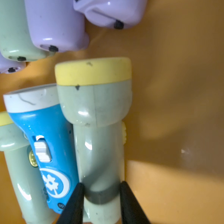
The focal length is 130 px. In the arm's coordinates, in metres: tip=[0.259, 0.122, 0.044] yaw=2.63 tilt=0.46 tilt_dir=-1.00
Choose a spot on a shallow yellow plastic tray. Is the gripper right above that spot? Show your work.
Shallow yellow plastic tray: pixel (200, 95)
Where the gripper would land: (99, 187)
Offset right in the picture ≈ 0.058 m
Offset up in the picture ≈ 0.065 m
Picture right, in the arm's axes = (cos(yaw), sin(yaw)) = (cos(2.63), sin(2.63)) = (-0.872, 0.490)
Picture up, in the arm's axes = (-sin(yaw), cos(yaw)) = (-0.490, -0.872)
Move = offset right × picture right + offset up × picture up = 0.058 × (-0.872, 0.490) + 0.065 × (-0.490, -0.872) = (-0.082, -0.028) m
Target = tip + move = (0.259, 0.122) + (-0.082, -0.028) = (0.177, 0.094) m
Distance to move = √((-0.082)² + (-0.028)²) = 0.087 m
Lined up (within 0.02 m)? 0.087 ≥ 0.02, so no
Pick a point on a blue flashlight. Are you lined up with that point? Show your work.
Blue flashlight: pixel (45, 138)
Where the gripper would land: (99, 187)
Offset right in the picture ≈ -0.037 m
Offset up in the picture ≈ 0.035 m
Picture right, in the arm's axes = (cos(yaw), sin(yaw)) = (cos(2.63), sin(2.63)) = (-0.872, 0.490)
Picture up, in the arm's axes = (-sin(yaw), cos(yaw)) = (-0.490, -0.872)
Move = offset right × picture right + offset up × picture up = -0.037 × (-0.872, 0.490) + 0.035 × (-0.490, -0.872) = (0.015, -0.049) m
Target = tip + move = (0.259, 0.122) + (0.015, -0.049) = (0.274, 0.073) m
Distance to move = √(0.015² + (-0.049)²) = 0.051 m
Lined up (within 0.02 m)? 0.051 ≥ 0.02, so no
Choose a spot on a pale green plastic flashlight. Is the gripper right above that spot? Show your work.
Pale green plastic flashlight: pixel (96, 119)
Where the gripper would land: (99, 187)
Offset right in the picture ≈ 0.005 m (measured parallel to the ground, though from here the point appears left of the landing spot)
Offset up in the picture ≈ 0.054 m
Picture right, in the arm's axes = (cos(yaw), sin(yaw)) = (cos(2.63), sin(2.63)) = (-0.872, 0.490)
Picture up, in the arm's axes = (-sin(yaw), cos(yaw)) = (-0.490, -0.872)
Move = offset right × picture right + offset up × picture up = 0.005 × (-0.872, 0.490) + 0.054 × (-0.490, -0.872) = (-0.031, -0.045) m
Target = tip + move = (0.259, 0.122) + (-0.031, -0.045) = (0.228, 0.077) m
Distance to move = √((-0.031)² + (-0.045)²) = 0.055 m
Lined up (within 0.02 m)? 0.055 ≥ 0.02, so no
